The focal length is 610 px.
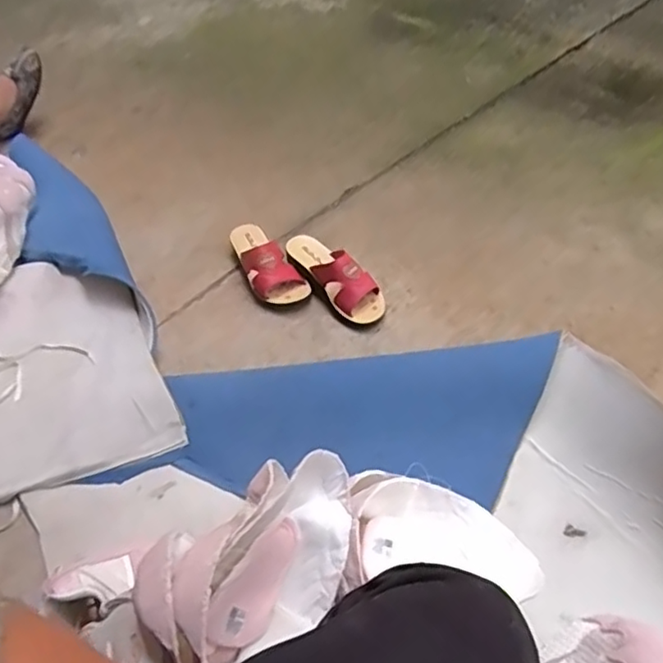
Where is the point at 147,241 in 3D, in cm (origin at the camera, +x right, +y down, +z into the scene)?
(-35.7, -17.4, 118.6)

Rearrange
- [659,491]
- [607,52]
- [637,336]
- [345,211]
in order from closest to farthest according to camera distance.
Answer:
1. [659,491]
2. [637,336]
3. [345,211]
4. [607,52]

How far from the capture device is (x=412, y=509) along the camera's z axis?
68.6cm

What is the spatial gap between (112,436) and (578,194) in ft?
3.173

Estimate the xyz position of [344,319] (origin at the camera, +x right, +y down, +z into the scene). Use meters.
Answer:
(0.021, -0.020, 1.025)

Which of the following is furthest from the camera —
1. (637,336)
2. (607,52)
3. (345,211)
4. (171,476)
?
(607,52)

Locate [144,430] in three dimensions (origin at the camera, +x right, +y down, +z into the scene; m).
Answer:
(-0.273, 0.144, 0.890)

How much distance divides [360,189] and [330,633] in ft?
3.316

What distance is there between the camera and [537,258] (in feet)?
3.625

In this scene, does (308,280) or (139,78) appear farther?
(139,78)

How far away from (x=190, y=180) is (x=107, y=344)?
46.7cm

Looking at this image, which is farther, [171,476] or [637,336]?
[637,336]

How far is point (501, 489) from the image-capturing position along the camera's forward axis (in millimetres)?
820

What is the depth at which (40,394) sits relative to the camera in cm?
94.9

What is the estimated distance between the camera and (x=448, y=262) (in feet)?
3.665

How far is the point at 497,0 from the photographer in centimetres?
178.8

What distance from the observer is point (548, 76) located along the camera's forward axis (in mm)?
1498

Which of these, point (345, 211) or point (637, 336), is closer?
point (637, 336)

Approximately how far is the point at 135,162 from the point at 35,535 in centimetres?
83.1

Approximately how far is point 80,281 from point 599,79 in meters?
1.272

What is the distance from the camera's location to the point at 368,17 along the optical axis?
5.816 feet

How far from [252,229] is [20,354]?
0.453 m

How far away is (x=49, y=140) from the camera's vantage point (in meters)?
1.446
